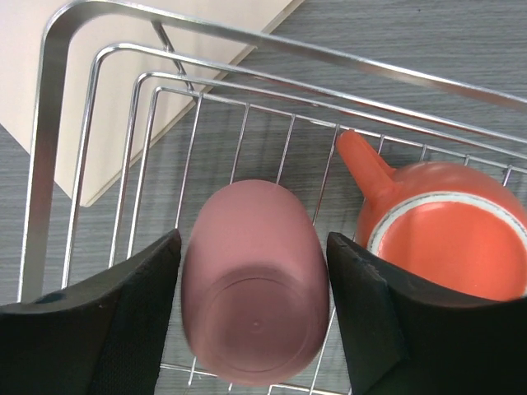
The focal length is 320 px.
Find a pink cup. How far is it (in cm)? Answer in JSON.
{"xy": [256, 313], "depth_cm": 10.6}
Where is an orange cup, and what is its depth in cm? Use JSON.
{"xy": [449, 239], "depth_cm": 11.7}
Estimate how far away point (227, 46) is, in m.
0.223
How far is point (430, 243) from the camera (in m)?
0.119
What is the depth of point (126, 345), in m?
0.087
